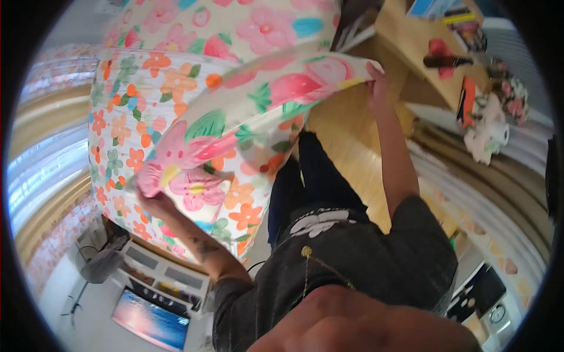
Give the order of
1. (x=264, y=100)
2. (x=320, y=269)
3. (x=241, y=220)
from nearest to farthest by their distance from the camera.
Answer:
(x=320, y=269)
(x=264, y=100)
(x=241, y=220)

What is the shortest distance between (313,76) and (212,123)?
22.2 centimetres

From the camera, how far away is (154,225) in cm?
88.3

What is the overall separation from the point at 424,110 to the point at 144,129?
182.4 centimetres

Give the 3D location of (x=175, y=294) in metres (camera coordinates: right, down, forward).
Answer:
(-1.200, 1.267, 1.435)

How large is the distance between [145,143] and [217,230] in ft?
2.064

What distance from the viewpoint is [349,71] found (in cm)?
29.9

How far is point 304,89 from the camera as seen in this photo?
12.33 inches

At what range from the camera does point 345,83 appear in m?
0.302

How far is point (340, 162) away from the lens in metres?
1.338

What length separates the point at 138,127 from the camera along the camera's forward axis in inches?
27.52

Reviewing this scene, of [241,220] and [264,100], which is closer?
[264,100]

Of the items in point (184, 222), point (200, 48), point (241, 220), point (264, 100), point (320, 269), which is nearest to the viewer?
point (320, 269)

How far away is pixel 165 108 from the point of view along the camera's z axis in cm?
68.4

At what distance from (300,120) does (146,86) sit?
78.9 centimetres

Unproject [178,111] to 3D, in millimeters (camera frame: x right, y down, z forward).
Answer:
(-483, -317, 688)

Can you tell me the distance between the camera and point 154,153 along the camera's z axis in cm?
35.1

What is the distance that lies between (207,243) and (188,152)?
216 millimetres

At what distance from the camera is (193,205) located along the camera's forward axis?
74.0 centimetres

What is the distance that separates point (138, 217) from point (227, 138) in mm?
1132

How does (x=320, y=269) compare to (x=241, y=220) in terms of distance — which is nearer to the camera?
(x=320, y=269)

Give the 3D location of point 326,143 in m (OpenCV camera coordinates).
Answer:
(0.314, -0.271, 1.287)
